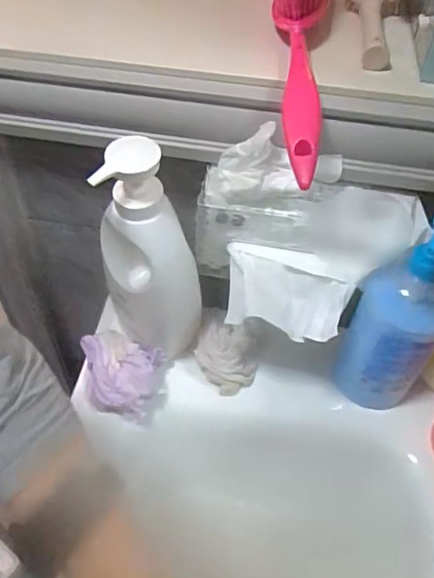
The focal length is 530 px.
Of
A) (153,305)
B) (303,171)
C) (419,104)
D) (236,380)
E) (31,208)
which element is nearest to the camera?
(303,171)

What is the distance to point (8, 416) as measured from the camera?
0.354 metres

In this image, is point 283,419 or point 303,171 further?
point 283,419

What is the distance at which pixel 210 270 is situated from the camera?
586 mm

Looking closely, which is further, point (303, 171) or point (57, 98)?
point (57, 98)

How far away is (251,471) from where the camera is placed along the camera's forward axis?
0.597 metres

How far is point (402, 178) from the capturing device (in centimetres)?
51.5

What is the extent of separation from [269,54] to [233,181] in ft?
1.156

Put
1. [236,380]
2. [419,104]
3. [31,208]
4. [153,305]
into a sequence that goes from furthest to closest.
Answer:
[31,208] > [236,380] > [153,305] > [419,104]

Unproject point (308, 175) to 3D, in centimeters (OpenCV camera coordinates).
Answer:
(7.2, -9.1, 40.9)

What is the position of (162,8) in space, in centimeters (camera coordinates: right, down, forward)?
(-7.9, -40.8, 72.9)

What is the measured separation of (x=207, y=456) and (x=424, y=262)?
12.45 inches

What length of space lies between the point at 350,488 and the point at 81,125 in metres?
0.469

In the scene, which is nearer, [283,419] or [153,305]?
[153,305]

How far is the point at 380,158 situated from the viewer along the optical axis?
50.3 cm

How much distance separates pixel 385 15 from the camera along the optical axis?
0.563 m

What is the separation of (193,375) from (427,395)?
264 millimetres

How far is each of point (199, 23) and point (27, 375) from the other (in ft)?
1.951

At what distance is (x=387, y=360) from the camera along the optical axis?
54.0cm

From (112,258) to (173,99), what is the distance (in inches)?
6.74

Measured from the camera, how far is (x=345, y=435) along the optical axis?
600 mm

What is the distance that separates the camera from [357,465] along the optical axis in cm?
58.5

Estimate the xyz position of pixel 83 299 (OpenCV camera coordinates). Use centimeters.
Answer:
(-20.0, 1.3, 79.3)
